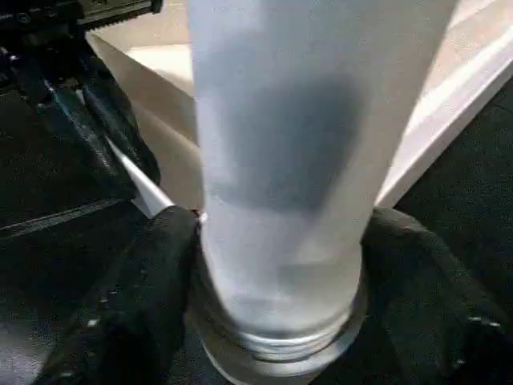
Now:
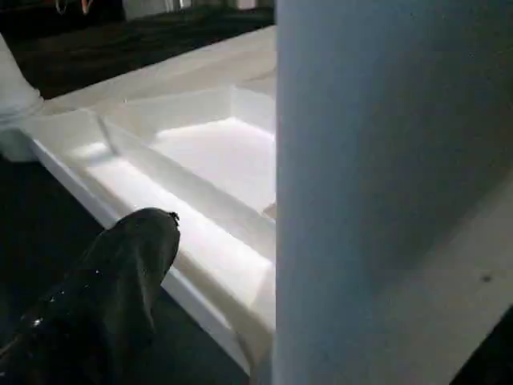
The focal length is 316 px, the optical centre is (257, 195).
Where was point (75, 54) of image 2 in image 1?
out of view
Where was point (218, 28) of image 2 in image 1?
out of view
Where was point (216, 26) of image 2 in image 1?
out of view
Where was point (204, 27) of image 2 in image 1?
out of view
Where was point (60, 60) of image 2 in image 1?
out of view
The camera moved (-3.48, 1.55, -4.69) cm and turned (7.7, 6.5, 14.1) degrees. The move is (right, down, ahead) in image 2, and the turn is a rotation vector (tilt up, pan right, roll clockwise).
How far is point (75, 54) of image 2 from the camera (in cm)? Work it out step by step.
In image 1: out of view, so can't triangulate
Estimated depth ≈ 55.5 cm
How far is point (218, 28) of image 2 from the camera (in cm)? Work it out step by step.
In image 1: out of view, so can't triangulate
Estimated depth ≈ 62.2 cm
